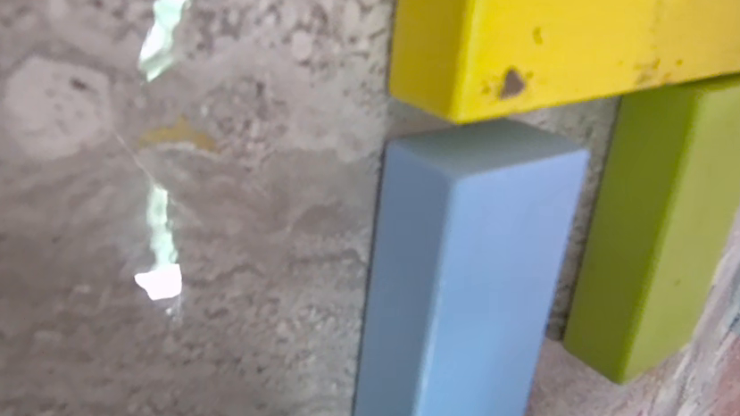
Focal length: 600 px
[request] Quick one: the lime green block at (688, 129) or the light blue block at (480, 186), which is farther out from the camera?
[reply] Looks like the lime green block.
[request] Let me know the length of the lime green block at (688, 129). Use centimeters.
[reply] 6.0 cm end to end.
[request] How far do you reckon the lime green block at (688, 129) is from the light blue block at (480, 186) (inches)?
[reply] About 2.1 in apart.
